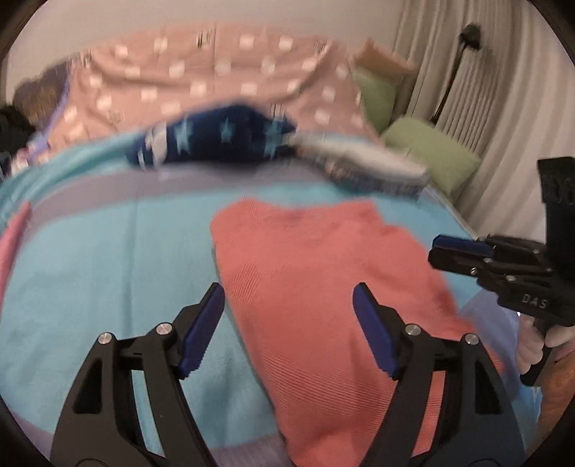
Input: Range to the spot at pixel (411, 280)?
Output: I'd estimate 18.2 cm.
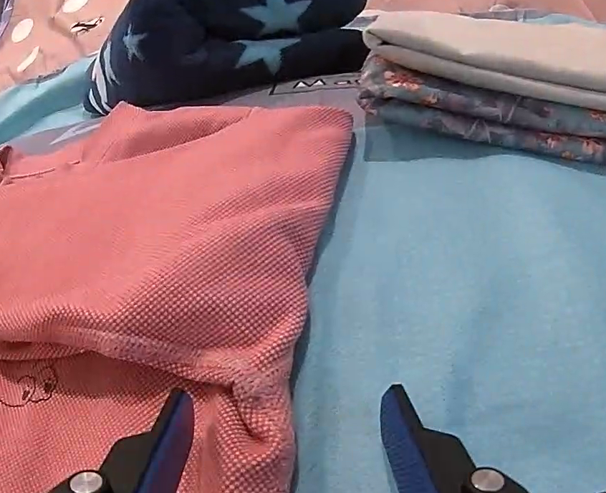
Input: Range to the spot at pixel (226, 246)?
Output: I'd estimate 15.8 cm.
